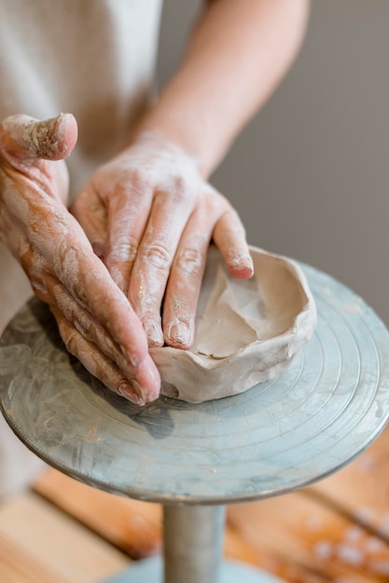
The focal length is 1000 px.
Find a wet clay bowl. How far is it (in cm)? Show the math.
Location: (241, 330)
Endpoints: (173, 397), (300, 270)
Apparent size = √((300 − 173)² + (397 − 270)²) = 180 px
Actual size ≈ 12.5 cm
Depth = focal length × actual size ÷ apparent size = 1000 × 12.5 ÷ 180 = 69.4 cm
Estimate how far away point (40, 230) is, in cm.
68.1
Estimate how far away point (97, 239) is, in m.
0.73
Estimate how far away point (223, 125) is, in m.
0.88
